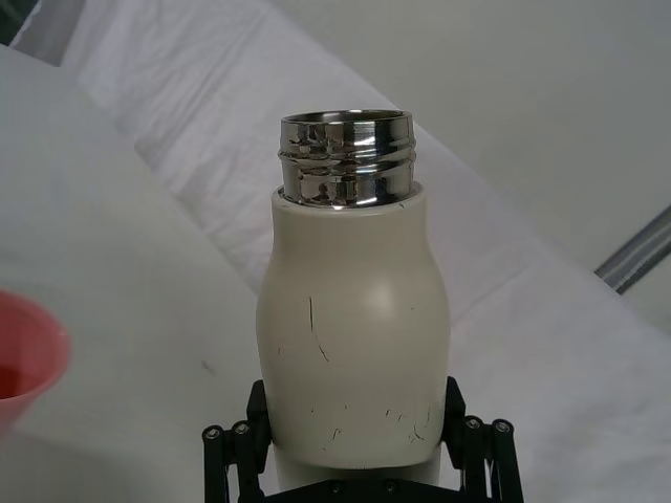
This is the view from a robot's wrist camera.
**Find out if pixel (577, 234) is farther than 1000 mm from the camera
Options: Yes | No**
No

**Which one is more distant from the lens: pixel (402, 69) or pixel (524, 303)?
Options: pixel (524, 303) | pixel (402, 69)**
pixel (402, 69)

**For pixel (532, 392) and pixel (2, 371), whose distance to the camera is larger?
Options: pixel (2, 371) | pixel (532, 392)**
pixel (532, 392)

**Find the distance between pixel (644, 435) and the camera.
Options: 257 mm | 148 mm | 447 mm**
447 mm

